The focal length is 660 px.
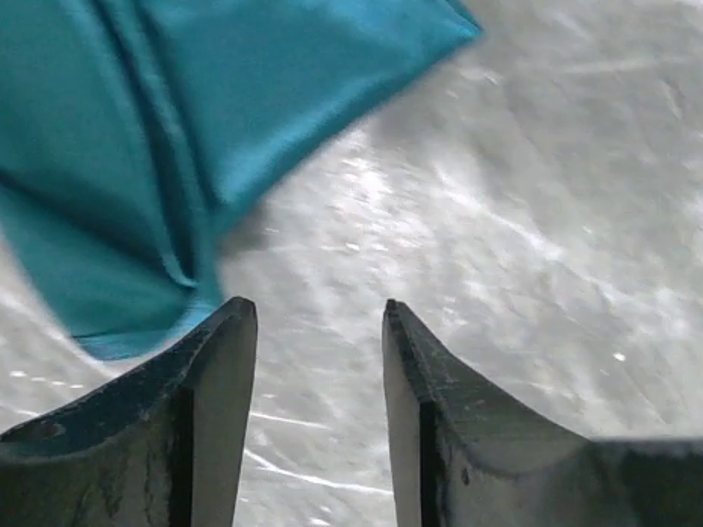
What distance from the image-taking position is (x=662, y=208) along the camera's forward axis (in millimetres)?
168

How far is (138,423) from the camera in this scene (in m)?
0.079

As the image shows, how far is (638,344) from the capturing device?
191 millimetres

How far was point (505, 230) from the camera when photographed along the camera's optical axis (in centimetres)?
18.4

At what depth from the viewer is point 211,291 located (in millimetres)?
206

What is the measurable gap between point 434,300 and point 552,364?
41 millimetres

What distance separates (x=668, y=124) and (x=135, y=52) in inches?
5.53

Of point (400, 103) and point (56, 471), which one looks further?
point (400, 103)

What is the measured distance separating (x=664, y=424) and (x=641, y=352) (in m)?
0.029

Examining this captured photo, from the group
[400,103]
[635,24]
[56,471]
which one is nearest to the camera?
[56,471]

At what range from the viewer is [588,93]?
0.159 meters

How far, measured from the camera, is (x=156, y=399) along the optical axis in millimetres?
88

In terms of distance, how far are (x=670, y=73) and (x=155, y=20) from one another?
0.435 feet

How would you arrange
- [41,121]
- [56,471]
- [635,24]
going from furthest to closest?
[41,121] > [635,24] > [56,471]

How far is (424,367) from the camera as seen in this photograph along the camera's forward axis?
0.333ft

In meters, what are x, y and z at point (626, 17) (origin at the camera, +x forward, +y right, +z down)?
(0.148, 0.063, -0.057)

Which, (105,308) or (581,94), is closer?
(581,94)

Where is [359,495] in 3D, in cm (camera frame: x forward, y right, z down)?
(26.0, 0.3, 9.1)

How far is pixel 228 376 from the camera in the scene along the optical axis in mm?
120

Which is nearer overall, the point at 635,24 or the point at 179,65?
the point at 635,24

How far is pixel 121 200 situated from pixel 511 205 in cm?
11.6

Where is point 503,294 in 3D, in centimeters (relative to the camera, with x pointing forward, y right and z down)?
(19.5, 4.5, 0.9)

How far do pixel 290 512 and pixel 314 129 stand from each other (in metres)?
0.174
